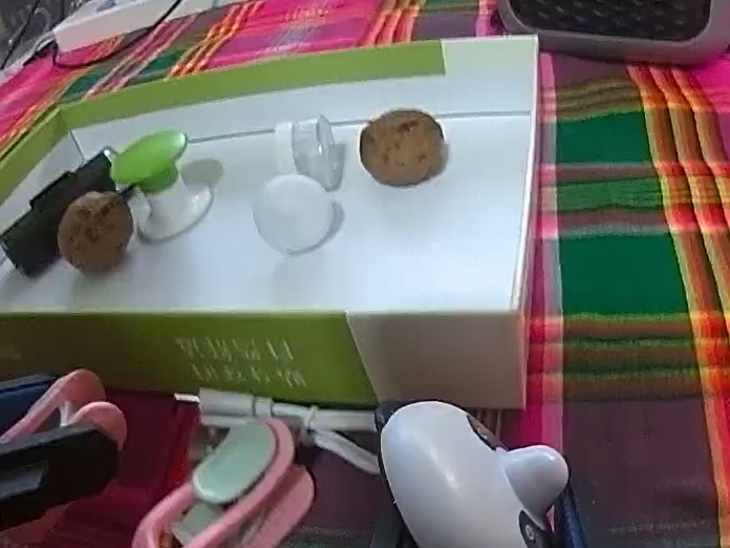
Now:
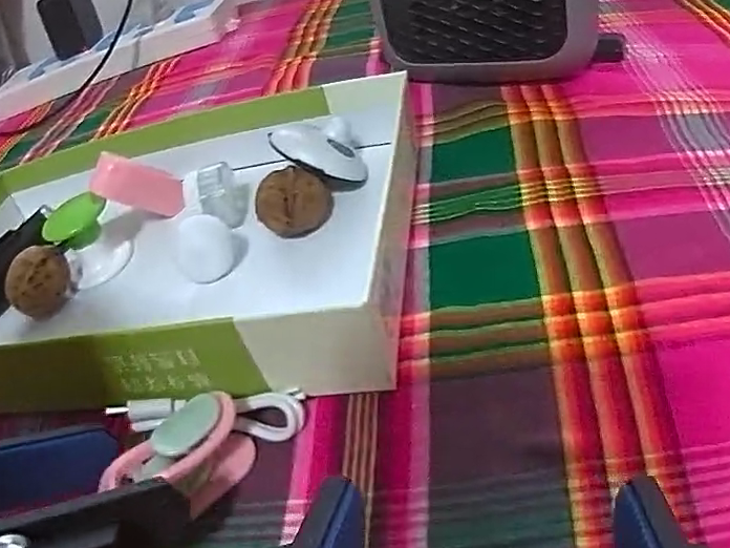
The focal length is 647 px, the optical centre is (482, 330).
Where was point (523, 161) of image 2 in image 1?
[661, 152]
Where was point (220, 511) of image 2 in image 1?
[305, 533]
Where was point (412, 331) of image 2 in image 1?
[543, 338]
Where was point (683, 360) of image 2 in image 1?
out of view
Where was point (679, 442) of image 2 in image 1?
out of view
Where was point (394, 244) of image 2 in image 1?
[530, 235]
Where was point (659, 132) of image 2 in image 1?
out of view
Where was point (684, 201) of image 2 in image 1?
out of view
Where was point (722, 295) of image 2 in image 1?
out of view
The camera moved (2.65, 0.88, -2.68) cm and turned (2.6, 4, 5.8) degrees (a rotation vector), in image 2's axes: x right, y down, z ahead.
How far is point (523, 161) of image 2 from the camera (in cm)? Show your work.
Match in image 1: (661, 152)
Lens distortion: too large to triangulate
Estimated depth ~ 26.4 cm
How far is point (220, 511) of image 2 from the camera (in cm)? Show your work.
Match in image 1: (305, 533)
Lens distortion: too large to triangulate
Estimated depth ~ 16.5 cm
